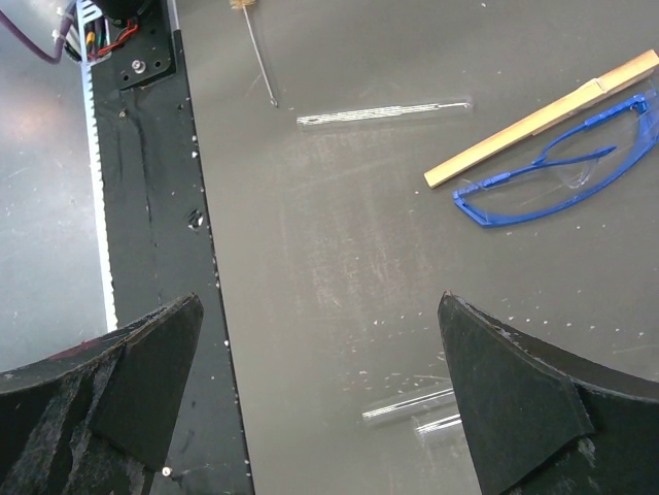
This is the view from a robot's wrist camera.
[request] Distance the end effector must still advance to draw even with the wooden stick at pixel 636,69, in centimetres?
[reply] 20 cm.
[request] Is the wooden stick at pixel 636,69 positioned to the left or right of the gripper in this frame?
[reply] Right.
